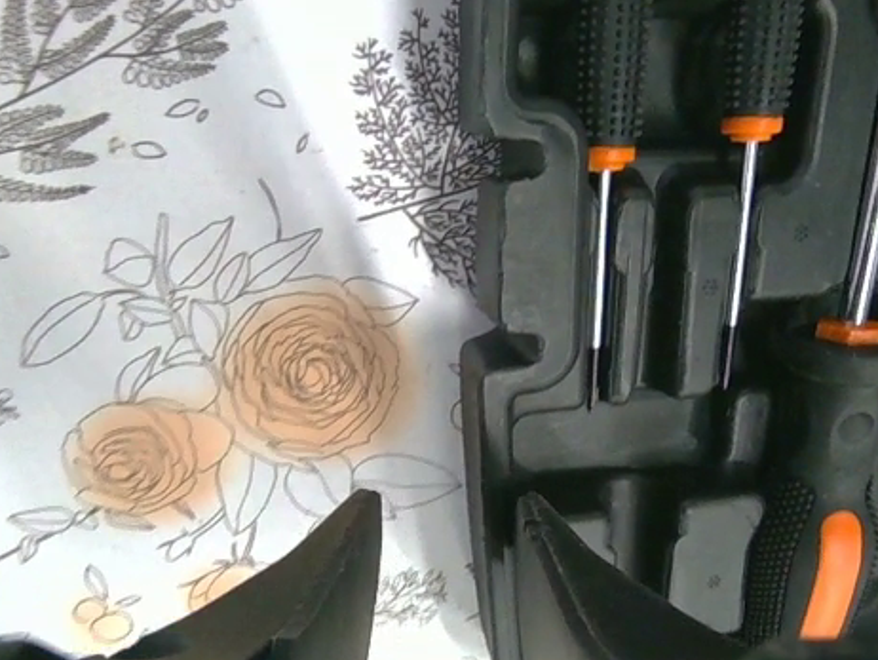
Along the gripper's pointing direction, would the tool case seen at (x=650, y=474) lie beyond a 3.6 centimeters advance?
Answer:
nope
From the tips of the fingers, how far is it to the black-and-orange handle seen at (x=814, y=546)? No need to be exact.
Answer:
9 centimeters
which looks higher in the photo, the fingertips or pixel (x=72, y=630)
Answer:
the fingertips
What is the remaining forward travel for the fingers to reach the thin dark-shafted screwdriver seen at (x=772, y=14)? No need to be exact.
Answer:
6 centimeters
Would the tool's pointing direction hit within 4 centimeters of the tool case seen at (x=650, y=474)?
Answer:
nope
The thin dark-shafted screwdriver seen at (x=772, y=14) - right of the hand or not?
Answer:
yep
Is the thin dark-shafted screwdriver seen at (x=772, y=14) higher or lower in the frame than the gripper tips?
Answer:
higher
